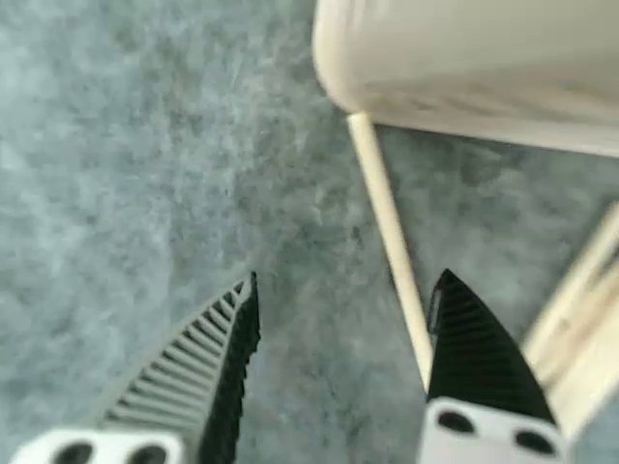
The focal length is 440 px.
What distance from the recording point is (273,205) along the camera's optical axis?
0.123 metres

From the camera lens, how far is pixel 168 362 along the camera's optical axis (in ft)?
0.304

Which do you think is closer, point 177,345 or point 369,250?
point 177,345

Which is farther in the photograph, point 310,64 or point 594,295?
point 594,295

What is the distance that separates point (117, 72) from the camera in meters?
0.112

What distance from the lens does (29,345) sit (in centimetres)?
12.1

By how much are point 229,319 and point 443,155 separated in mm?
76

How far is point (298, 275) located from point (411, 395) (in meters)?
0.055

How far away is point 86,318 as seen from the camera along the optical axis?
122 mm

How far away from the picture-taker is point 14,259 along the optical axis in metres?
0.116

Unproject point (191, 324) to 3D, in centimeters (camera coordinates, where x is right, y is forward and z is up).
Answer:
(-2.8, 10.4, -2.2)

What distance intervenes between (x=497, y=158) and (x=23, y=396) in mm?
153

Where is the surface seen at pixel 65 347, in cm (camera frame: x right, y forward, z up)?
(-6.8, 12.2, -3.2)

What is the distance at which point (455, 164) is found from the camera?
129 mm

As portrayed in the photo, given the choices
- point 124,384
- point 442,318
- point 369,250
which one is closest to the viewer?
point 124,384

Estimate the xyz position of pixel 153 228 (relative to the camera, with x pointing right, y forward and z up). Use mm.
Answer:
(-42, 120, 1)

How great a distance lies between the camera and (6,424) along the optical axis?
12.4cm

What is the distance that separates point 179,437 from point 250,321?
1.73 inches

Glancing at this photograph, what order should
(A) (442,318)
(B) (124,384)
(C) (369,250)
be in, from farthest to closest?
(C) (369,250) > (A) (442,318) > (B) (124,384)

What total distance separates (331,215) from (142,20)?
0.231 ft

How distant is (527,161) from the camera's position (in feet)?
0.431

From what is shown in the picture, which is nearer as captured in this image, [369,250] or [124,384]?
[124,384]

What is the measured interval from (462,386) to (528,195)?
0.072 metres
